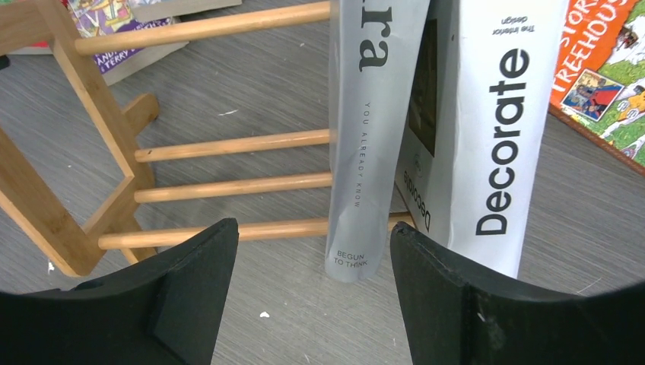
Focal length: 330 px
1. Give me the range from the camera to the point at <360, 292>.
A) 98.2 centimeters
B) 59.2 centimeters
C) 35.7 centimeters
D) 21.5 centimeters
C) 35.7 centimeters
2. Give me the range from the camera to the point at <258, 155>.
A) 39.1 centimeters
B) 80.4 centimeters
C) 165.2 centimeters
A) 39.1 centimeters
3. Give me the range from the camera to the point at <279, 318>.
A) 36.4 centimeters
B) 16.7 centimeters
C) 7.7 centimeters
A) 36.4 centimeters
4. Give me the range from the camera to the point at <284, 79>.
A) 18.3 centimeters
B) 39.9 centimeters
B) 39.9 centimeters
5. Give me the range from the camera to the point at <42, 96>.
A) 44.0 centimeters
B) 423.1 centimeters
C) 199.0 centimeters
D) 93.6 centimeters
A) 44.0 centimeters
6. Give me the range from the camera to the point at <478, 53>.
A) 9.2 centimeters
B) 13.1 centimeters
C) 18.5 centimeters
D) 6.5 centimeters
B) 13.1 centimeters
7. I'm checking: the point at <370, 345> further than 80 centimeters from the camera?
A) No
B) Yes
A) No
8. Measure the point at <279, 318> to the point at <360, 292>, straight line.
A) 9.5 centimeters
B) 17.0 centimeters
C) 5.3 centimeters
A) 9.5 centimeters
